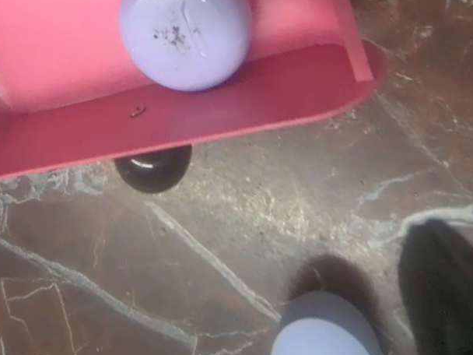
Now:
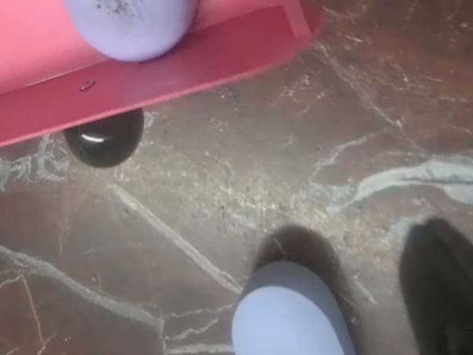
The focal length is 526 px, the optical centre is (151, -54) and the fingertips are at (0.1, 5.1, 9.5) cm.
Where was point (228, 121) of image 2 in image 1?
[271, 148]
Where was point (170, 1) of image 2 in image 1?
[227, 35]
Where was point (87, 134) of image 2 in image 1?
[135, 159]
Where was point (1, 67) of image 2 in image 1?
[48, 83]
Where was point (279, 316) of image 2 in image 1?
[318, 345]
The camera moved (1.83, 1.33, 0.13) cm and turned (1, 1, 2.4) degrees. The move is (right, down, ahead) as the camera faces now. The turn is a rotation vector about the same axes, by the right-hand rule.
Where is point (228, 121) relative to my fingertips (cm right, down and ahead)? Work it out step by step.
Match in image 1: (271, 148)
Lens distortion: small
With the camera's turn undone = (271, 148) rotated by (-1, -1, -2.4) degrees = (271, 153)
Disparity in x = 271 - 228 = 43 px
Pixels from centre = 271 - 151 = 120 px
Depth = (focal length * move right - pixels from centre * move ahead) / disparity = (526 * 1.83 - 120 * 0.13) / 43 = (962.58 - 15.6) / 43 = 946.98 / 43 = 22.0 cm
Right of the camera ~ 3.2 cm
Down from the camera ~ 6.8 cm
Offset = (right, down, depth) - fingertips = (3.2, 6.8, 22.0) - (0.1, 5.1, 9.5) = (3.1, 1.7, 12.5) cm
If I closed now, would that point be between the fingertips? no
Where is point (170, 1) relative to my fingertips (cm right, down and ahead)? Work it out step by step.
Match in image 1: (227, 35)
Lens distortion: small
With the camera's turn undone = (227, 35) rotated by (-1, -1, -2.4) degrees = (222, 41)
Disparity in x = 222 - 170 = 52 px
Pixels from centre = 222 - 151 = 71 px
Depth = (focal length * move right - pixels from centre * move ahead) / disparity = (526 * 1.83 - 71 * 0.13) / 52 = (962.58 - 9.23) / 52 = 953.35 / 52 = 18.3 cm
Right of the camera = (x - centre x) * depth / focal length = (170 - 151) * 18.3 / 526 = 0.7 cm
Down from the camera = (y - centre y) * depth / focal length = (1 - (-54)) * 18.3 / 526 = 1.9 cm
Offset = (right, down, depth) - fingertips = (0.7, 1.9, 18.3) - (0.1, 5.1, 9.5) = (0.6, -3.2, 8.8) cm
If I closed now, would that point be between the fingertips? no
